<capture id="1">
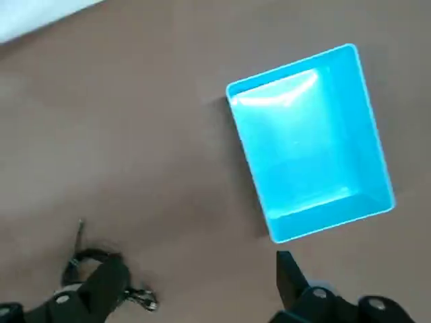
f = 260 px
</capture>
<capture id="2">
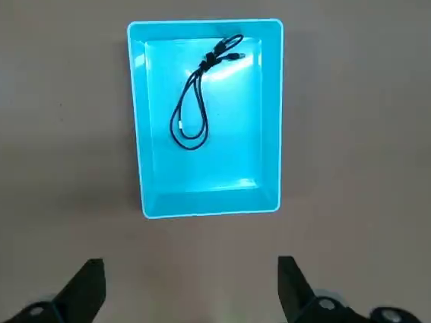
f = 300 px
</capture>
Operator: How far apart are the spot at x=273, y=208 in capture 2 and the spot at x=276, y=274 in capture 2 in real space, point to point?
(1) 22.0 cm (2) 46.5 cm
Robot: 1
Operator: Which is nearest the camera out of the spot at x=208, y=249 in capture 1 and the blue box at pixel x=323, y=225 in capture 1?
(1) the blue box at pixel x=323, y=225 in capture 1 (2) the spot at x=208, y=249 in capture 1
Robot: 1
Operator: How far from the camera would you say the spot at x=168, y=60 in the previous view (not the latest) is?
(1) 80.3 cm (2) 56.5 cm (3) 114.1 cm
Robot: 2
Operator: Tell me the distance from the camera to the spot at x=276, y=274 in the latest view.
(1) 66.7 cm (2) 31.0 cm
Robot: 1
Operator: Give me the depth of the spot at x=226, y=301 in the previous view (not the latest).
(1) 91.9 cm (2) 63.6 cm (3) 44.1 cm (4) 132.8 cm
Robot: 2
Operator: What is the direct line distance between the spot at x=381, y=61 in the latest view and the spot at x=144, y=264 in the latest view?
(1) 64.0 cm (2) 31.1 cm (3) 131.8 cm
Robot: 1
